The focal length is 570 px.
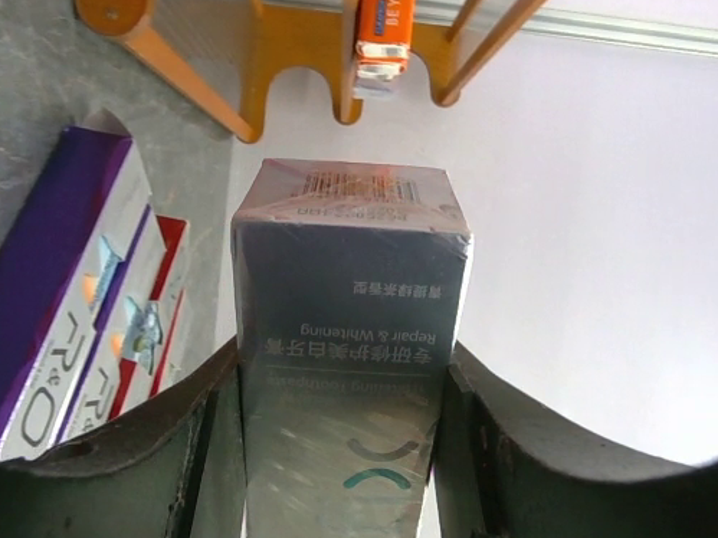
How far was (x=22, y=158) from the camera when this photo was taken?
0.916ft

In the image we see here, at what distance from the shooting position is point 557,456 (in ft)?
0.23

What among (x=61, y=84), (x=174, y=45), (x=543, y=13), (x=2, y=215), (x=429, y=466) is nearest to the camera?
(x=429, y=466)

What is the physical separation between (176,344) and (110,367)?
151 millimetres

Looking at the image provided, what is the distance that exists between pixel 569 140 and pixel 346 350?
0.83 metres

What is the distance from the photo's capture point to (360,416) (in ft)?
0.39

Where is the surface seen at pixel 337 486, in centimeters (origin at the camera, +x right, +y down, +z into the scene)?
(-0.5, 5.0, 12.9)

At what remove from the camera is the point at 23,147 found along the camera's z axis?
27.9cm

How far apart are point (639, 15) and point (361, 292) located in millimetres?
904

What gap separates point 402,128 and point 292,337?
0.76 metres

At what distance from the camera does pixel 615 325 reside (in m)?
0.88

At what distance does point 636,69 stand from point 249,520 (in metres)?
0.91

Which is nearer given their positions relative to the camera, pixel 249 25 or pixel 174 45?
pixel 174 45

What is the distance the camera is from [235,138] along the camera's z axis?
801mm

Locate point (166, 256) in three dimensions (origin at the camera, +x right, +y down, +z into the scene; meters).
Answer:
(-0.146, -0.009, 0.423)

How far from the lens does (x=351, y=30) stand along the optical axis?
0.38 metres

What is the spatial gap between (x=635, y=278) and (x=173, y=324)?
72.0 cm

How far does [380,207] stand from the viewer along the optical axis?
11.0cm

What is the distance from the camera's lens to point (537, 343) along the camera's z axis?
0.88 metres

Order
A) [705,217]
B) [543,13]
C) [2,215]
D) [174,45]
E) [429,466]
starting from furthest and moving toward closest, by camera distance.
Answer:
[705,217] → [543,13] → [174,45] → [2,215] → [429,466]

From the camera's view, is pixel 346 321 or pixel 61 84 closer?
pixel 346 321

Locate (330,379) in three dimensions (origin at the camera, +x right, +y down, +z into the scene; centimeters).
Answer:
(-0.6, 2.2, 11.5)

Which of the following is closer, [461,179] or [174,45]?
[174,45]
